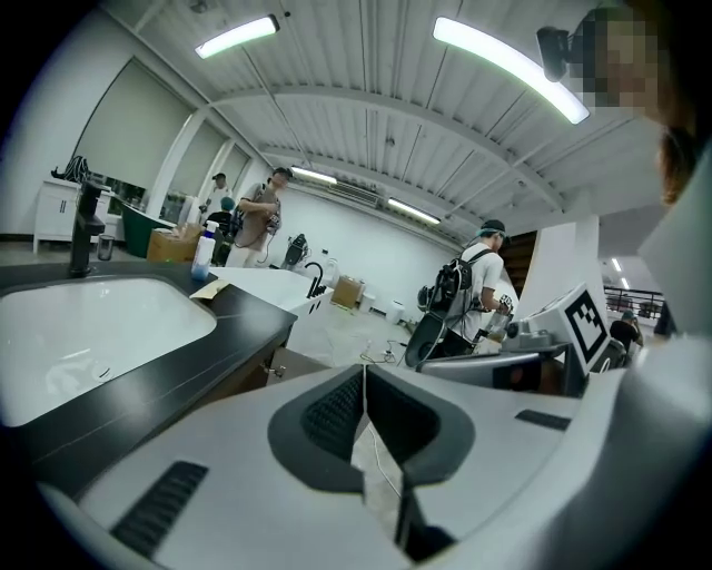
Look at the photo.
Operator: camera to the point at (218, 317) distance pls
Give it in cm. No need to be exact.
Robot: 29 cm
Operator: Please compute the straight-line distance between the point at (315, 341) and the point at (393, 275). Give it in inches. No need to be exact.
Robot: 126 in
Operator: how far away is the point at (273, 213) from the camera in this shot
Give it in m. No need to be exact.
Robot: 1.50 m
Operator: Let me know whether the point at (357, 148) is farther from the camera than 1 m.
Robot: yep
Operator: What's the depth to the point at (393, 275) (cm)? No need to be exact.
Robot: 460 cm
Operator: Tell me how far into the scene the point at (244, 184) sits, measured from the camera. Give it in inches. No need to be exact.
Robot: 130 in
